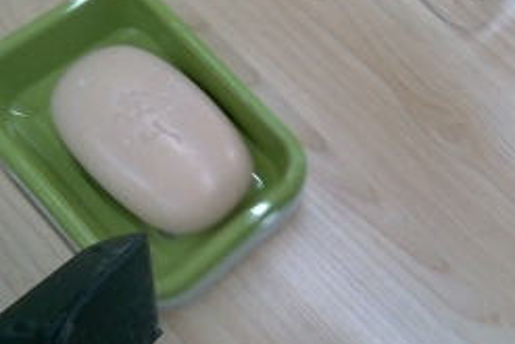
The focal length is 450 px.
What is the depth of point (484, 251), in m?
0.217
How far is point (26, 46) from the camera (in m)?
0.185
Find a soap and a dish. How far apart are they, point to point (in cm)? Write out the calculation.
Soap: at (149, 136), depth ≈ 17.7 cm
Dish: at (9, 84), depth ≈ 19.0 cm
Difference across the image ≈ 6.9 cm
Depth difference = 19.0 − 17.7 = 1.3 cm
Distance = √(difference across the image² + depth difference²) = √(6.9² + 1.3²) = 7.0 cm
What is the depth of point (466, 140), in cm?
23.2
